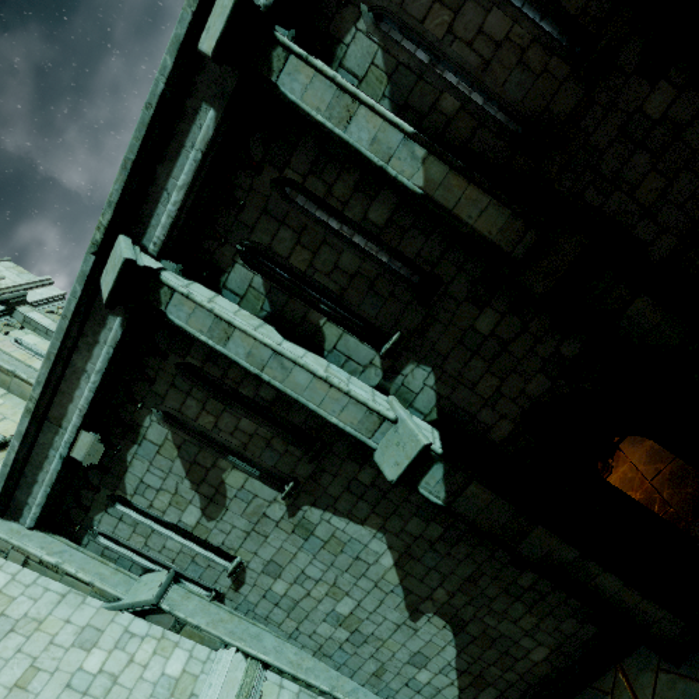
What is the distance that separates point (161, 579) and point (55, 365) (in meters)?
4.24

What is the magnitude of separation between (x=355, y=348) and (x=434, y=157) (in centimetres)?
276

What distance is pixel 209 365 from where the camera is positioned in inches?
276

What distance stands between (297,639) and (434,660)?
8.67ft

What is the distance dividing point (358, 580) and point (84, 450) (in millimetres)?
5162

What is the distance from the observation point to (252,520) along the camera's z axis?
25.7 ft

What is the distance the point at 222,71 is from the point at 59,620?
8.67m

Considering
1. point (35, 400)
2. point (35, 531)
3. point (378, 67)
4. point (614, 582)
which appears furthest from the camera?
point (35, 531)

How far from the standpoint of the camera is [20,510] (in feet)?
26.4

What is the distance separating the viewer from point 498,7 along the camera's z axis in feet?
17.2

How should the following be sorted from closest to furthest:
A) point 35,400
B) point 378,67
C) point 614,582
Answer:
point 378,67
point 614,582
point 35,400

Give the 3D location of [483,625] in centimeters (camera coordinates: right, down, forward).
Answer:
(240, 496, 764)

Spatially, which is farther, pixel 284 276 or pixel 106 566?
pixel 106 566

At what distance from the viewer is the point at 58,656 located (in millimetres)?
7008

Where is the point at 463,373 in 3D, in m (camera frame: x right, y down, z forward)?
(1.70, 0.38, 6.53)

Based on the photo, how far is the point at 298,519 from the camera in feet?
25.3

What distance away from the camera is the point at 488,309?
623 cm

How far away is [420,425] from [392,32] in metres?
6.78

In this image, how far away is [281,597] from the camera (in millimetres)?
8240

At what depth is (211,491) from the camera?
25.4ft

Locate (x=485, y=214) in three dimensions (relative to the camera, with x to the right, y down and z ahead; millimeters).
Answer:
(1679, -1629, 5470)

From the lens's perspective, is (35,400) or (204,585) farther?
(204,585)
